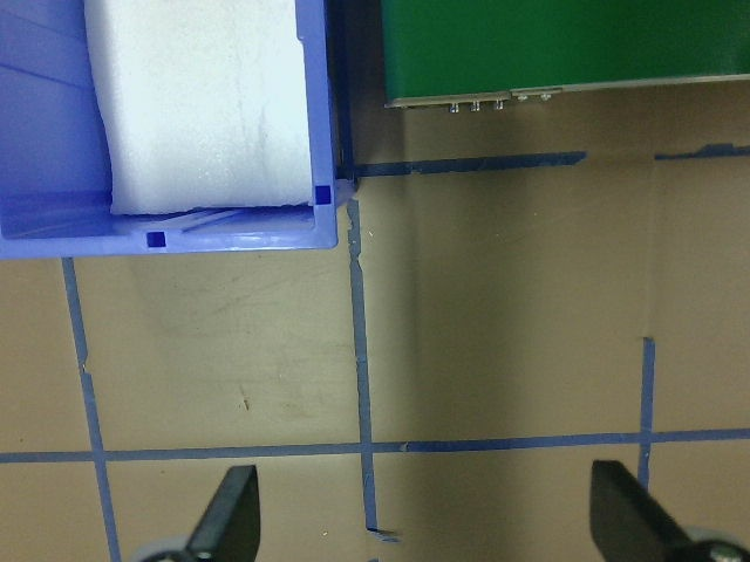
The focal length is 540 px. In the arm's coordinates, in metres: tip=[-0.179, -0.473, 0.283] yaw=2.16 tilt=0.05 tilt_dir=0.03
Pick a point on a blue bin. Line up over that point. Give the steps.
Blue bin: at (55, 175)
Going straight down, the gripper lands at: (404, 298)
Error right in the image ≈ -0.227 m
Error up in the image ≈ 0.103 m
Image right, in the arm's axes = (cos(yaw), sin(yaw)) = (cos(2.16), sin(2.16)) = (-0.556, 0.831)
Image up, in the arm's axes = (-sin(yaw), cos(yaw)) = (-0.831, -0.556)
Move = error right × image right + error up × image up = -0.227 × (-0.556, 0.831) + 0.103 × (-0.831, -0.556) = (0.041, -0.246) m
Goal = tip + move = (-0.179, -0.473) + (0.041, -0.246) = (-0.138, -0.719) m
Distance to move = √(0.041² + (-0.246)²) = 0.249 m
Lined up already (within 0.02 m)? 0.249 ≥ 0.02, so no
